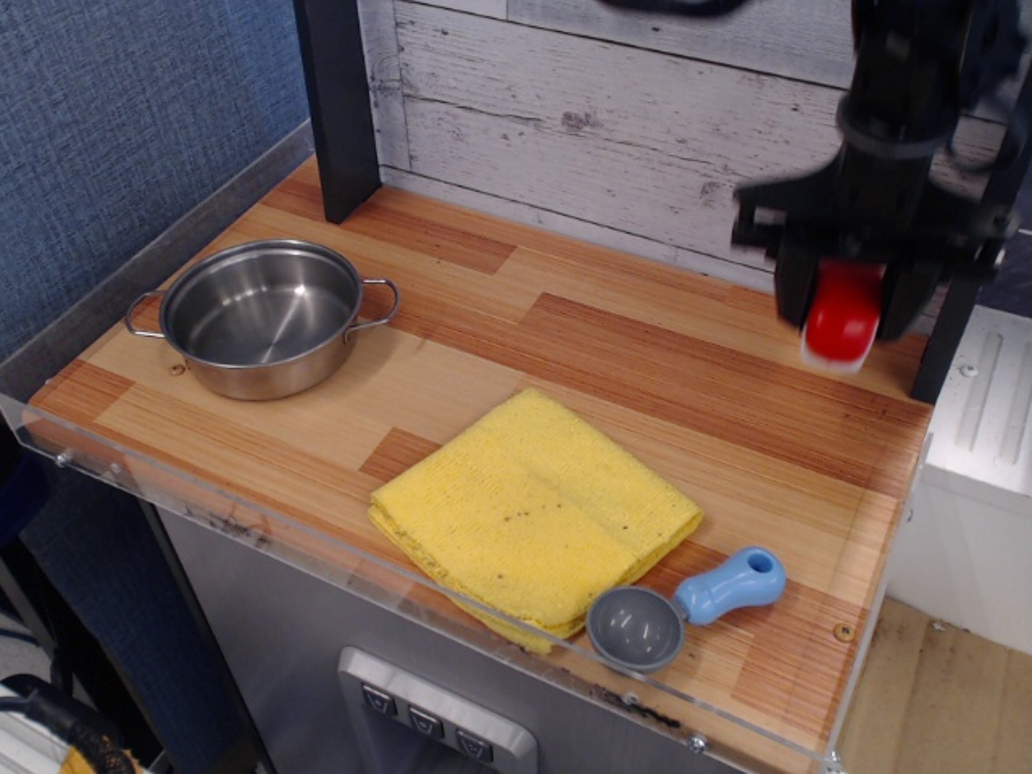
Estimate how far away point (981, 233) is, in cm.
36.5
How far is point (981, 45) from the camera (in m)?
0.299
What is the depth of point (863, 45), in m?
0.322
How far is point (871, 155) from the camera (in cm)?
33.6
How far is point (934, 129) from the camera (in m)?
0.334
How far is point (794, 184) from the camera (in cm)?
38.8
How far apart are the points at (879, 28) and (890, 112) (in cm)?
2.8
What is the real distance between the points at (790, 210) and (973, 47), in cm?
9.7
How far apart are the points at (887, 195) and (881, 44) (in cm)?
6.1
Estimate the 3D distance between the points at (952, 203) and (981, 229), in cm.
1.6
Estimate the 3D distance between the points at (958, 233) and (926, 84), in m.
0.075
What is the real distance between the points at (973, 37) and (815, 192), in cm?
9.9
